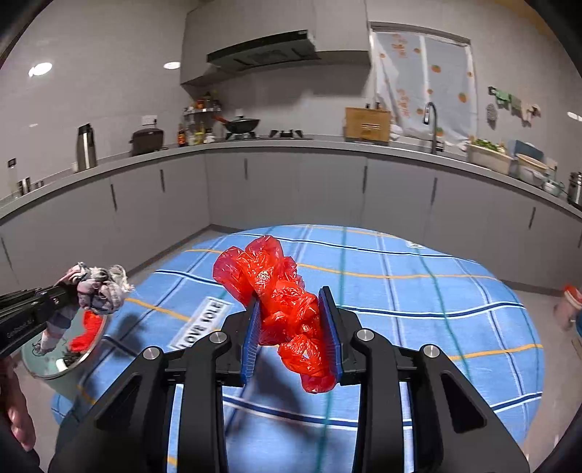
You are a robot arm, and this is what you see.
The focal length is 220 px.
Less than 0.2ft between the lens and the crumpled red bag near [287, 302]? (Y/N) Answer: N
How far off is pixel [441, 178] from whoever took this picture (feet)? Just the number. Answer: 3.4
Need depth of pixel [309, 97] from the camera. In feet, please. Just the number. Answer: 5.5
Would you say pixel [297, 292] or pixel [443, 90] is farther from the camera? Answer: pixel [443, 90]
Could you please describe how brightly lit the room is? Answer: The room is brightly and fairly evenly lit.
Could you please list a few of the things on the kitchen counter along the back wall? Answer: A dark pan, a brown wooden-looking box, a faucet and bowls
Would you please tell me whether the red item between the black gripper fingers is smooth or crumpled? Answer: The red item is crumpled.
